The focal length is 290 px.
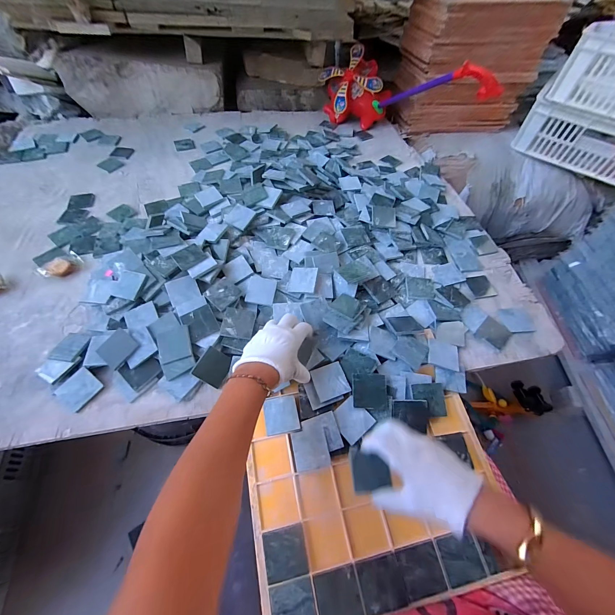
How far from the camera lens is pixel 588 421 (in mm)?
872

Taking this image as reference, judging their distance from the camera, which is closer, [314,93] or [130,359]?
[130,359]

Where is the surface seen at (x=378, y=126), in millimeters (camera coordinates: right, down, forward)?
(239, -604, 959)

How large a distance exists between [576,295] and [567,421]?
0.410 meters

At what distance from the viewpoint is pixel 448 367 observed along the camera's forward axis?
0.449 metres

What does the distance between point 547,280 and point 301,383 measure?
1094mm

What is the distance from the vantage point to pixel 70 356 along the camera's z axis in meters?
0.453

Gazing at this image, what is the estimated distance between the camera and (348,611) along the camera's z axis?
32.6 cm

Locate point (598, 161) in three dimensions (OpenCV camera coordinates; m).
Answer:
(0.878, -0.439, 0.865)

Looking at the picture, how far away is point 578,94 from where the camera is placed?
767 millimetres

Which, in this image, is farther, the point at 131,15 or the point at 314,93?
the point at 314,93

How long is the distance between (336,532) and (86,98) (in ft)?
4.126

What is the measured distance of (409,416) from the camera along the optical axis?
0.410m

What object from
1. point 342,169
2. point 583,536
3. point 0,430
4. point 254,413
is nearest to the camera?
point 254,413

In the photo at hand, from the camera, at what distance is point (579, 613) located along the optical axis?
0.848 ft

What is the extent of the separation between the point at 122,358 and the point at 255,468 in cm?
27.0

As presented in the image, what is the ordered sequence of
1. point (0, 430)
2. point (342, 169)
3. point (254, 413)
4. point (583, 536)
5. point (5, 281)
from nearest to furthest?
point (254, 413)
point (0, 430)
point (5, 281)
point (342, 169)
point (583, 536)

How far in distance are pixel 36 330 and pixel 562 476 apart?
1415 millimetres

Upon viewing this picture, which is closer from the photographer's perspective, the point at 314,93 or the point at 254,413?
the point at 254,413

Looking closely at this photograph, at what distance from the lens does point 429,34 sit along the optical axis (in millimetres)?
785

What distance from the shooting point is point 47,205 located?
0.673m

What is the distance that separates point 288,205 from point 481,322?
0.438 meters

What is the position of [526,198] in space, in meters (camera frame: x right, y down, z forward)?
(0.716, -0.356, 0.940)
